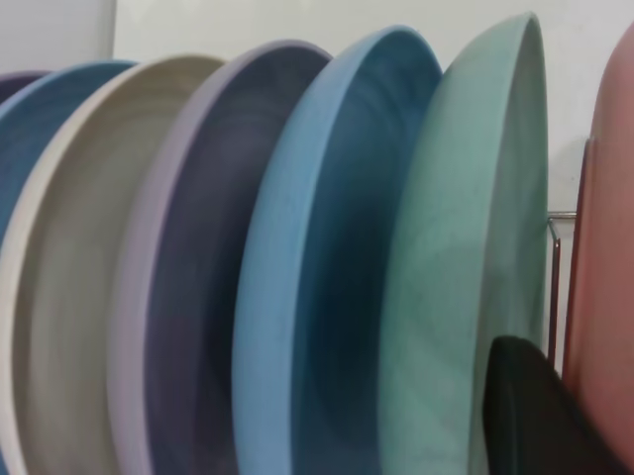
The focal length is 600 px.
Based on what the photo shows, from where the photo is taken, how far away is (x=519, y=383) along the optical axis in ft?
0.350

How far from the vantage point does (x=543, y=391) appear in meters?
0.104

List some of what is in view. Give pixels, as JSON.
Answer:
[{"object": "teal plate", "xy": [465, 246]}, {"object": "pink plate", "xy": [609, 246]}]
